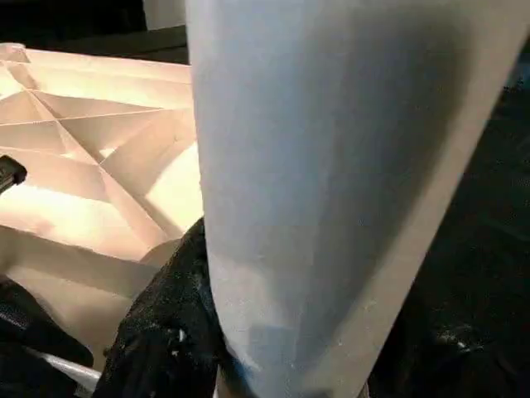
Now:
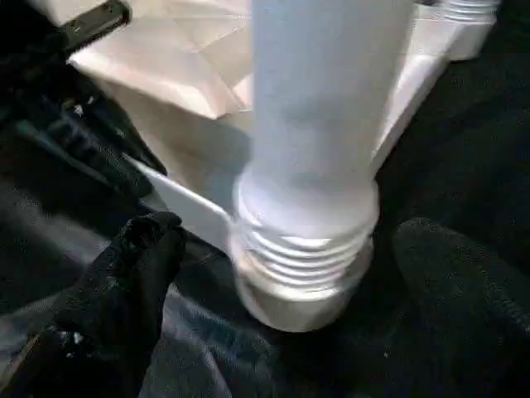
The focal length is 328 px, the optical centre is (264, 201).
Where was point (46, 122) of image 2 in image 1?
out of view
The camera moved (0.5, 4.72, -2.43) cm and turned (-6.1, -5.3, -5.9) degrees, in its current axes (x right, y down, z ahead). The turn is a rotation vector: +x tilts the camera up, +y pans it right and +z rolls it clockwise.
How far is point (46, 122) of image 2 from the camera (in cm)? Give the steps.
Match in image 1: out of view, so can't triangulate
Depth ≈ 17.7 cm
